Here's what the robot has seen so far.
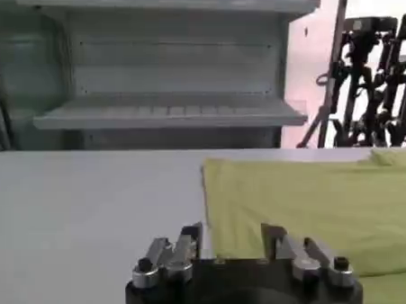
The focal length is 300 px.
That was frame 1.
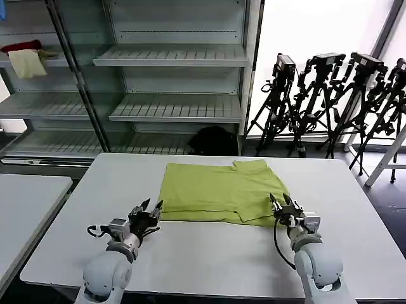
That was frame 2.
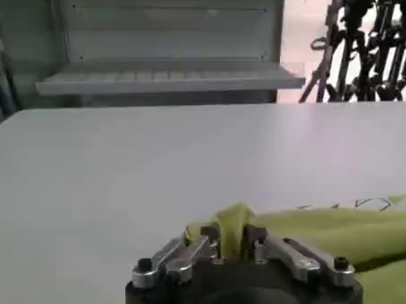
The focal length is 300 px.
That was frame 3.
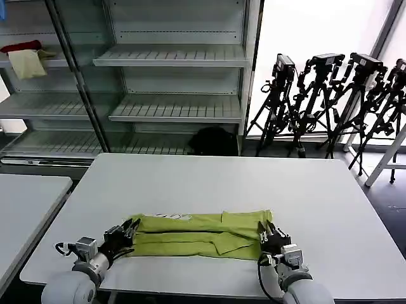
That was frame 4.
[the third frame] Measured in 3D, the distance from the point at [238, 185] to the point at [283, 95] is 129 cm.
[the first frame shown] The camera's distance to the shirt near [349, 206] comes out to 36 cm.
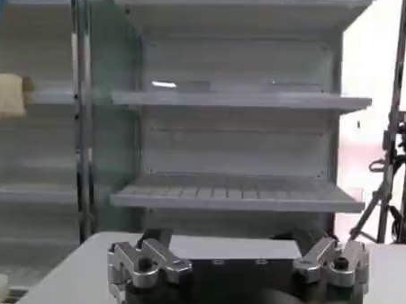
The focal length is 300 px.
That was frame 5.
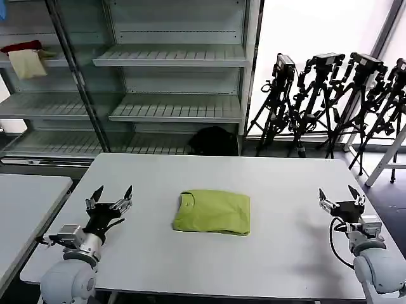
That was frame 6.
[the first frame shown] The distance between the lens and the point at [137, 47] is 125 cm.
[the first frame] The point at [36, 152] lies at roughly 52 cm from the camera.
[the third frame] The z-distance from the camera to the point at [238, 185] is 32 cm.
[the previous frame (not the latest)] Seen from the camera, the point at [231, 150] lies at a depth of 139 cm.
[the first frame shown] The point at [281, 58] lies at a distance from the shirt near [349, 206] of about 107 cm.
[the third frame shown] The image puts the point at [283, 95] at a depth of 151 cm.
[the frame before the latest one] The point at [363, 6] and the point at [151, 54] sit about 89 cm from each other.
